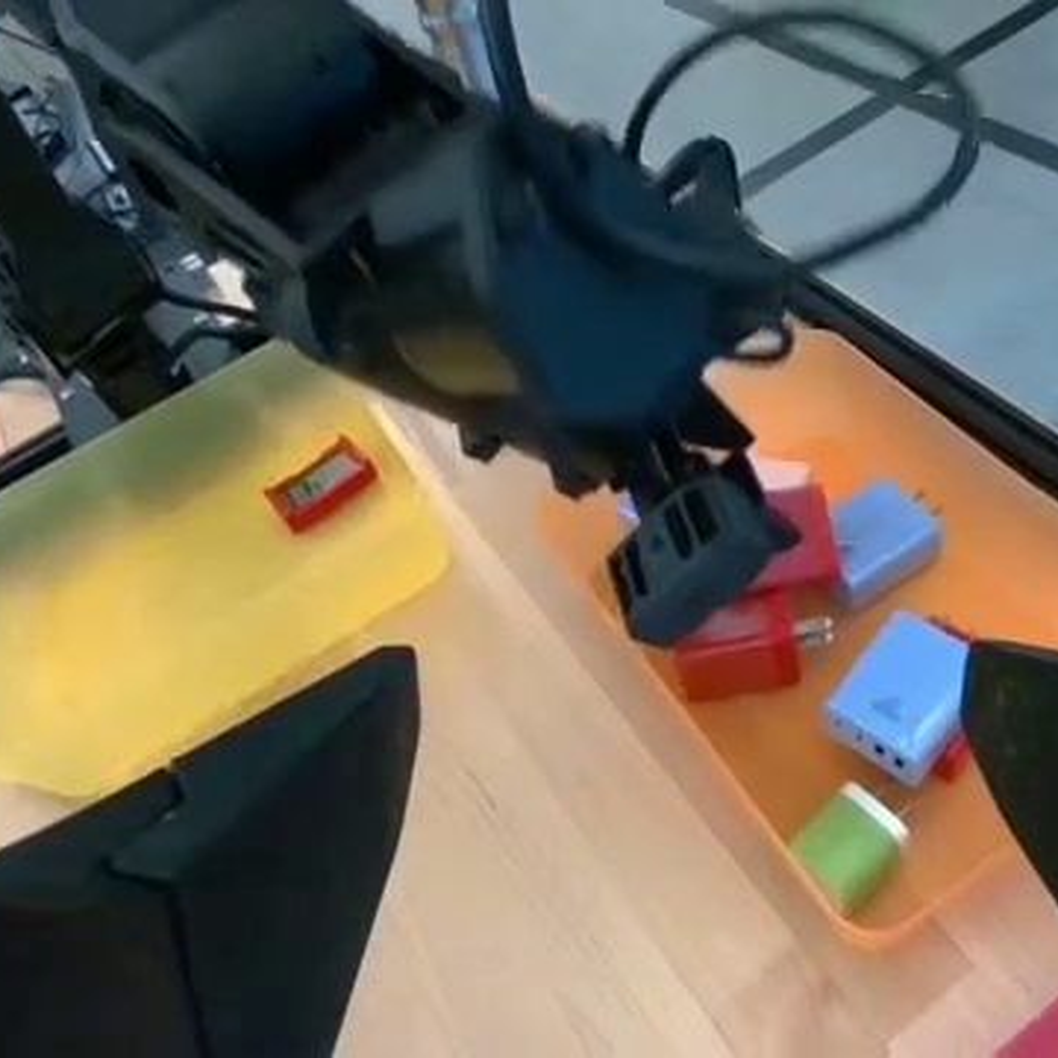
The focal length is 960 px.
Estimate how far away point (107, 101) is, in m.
0.25
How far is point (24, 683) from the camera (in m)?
0.53
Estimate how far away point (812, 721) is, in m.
0.44
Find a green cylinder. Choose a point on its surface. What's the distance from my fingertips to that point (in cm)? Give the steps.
Where the fingertips would meet: pixel (704, 687), depth ~ 10.9 cm
Green cylinder: pixel (856, 839), depth ~ 37.3 cm
Ahead = object depth - fingertip depth = 37.3 - 10.9 = 26.4 cm
Right of the fingertips ~ 8.5 cm
Down from the fingertips ~ 10.5 cm
Straight-line distance = sqrt(ahead**2 + right**2 + down**2) = sqrt(26.4**2 + 8.5**2 + 10.5**2) = 29.7 cm
